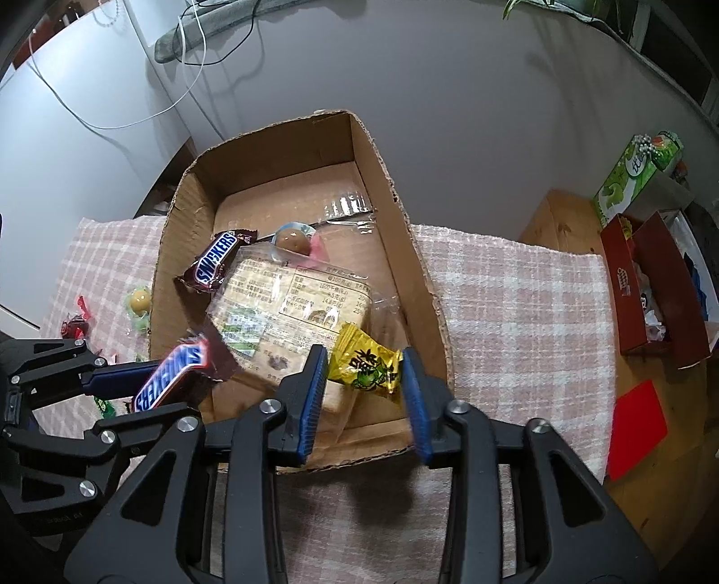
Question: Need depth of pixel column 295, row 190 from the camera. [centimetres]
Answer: ~25.2 cm

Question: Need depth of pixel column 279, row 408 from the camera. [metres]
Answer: ~0.075 m

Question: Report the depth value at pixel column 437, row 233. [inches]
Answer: ~8.7 in

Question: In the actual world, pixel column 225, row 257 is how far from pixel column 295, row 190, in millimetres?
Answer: ~99 mm

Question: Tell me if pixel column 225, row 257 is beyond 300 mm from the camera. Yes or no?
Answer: No

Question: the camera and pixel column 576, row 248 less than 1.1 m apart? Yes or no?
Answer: Yes

